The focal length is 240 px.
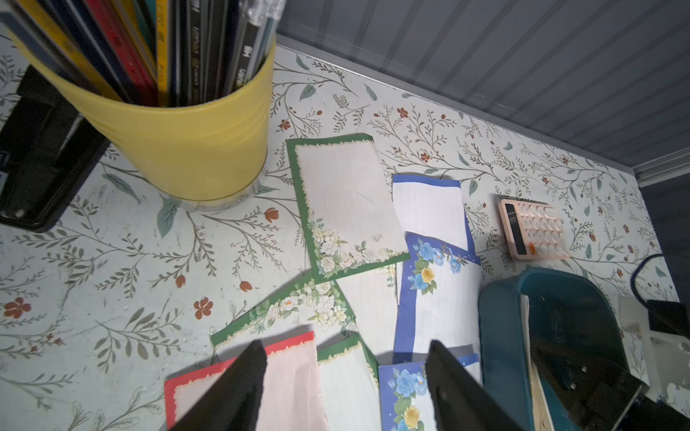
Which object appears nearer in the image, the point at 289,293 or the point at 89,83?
the point at 89,83

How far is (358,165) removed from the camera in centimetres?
32.1

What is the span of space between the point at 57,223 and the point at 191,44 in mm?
208

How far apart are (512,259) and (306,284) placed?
1.013 ft

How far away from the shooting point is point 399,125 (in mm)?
367

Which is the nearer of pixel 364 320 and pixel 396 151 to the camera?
pixel 364 320

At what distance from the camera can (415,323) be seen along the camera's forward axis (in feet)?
0.921

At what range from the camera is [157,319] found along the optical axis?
21.0cm

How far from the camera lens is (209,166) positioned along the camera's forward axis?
0.525 feet

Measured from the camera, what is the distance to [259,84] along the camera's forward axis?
13.2 cm

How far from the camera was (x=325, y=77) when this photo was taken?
13.66 inches

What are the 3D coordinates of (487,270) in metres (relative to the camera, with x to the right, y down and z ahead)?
(0.202, 0.074, 0.341)

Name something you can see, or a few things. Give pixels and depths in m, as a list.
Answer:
- green-bordered sheet [347,205]: 0.299 m
- pink calculator [532,230]: 0.371 m
- yellow pencil cup [187,149]: 0.136 m

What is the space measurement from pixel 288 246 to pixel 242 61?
0.181 m

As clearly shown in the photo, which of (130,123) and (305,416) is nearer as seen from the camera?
(130,123)

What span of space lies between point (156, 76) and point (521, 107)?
1.865ft

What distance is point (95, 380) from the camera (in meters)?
0.187

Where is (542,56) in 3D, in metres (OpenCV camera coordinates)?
(0.306, -0.230, 0.373)
